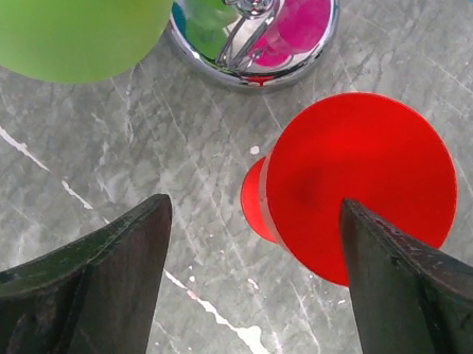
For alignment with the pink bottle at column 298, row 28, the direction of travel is right.
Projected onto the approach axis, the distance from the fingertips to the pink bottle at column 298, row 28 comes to 0.210 metres.
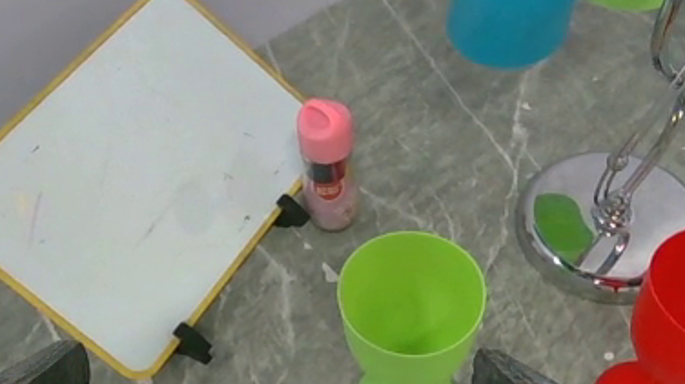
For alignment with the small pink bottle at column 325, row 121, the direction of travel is right.
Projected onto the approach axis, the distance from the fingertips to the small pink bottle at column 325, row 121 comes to 0.347 metres.
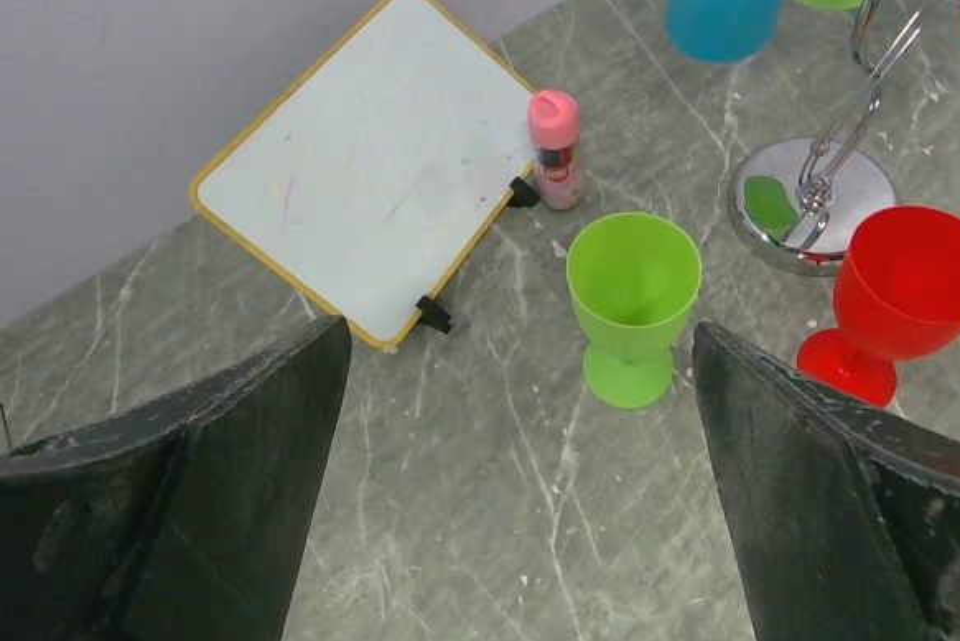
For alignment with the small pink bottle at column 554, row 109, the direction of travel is right.
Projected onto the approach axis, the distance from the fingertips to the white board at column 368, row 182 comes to 0.331 metres.
